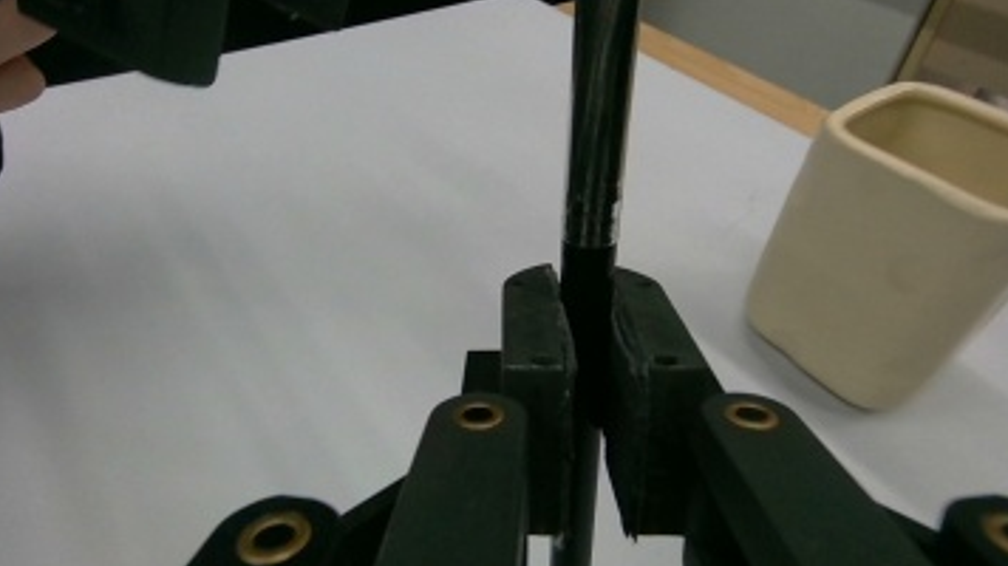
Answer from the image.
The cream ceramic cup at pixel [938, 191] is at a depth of 20 centimeters.
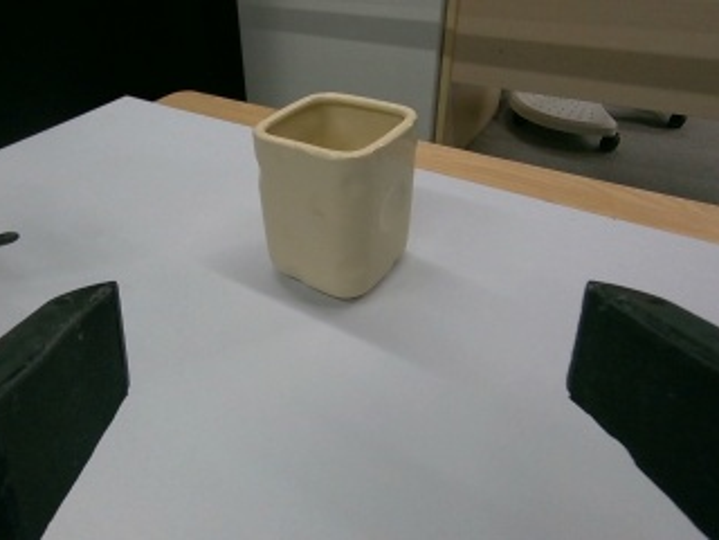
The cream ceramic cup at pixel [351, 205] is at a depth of 27 centimeters.
